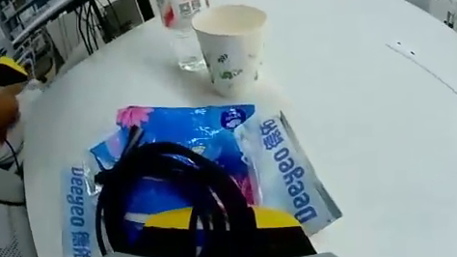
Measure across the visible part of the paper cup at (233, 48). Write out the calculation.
Physical size ≈ 5.6 cm
Edges: (204, 58), (264, 38)
Apparent size = √((264 - 204)² + (58 - 38)²) = 63 px
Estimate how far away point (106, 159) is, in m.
0.140
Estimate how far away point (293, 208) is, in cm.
11.8
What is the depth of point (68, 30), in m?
1.144
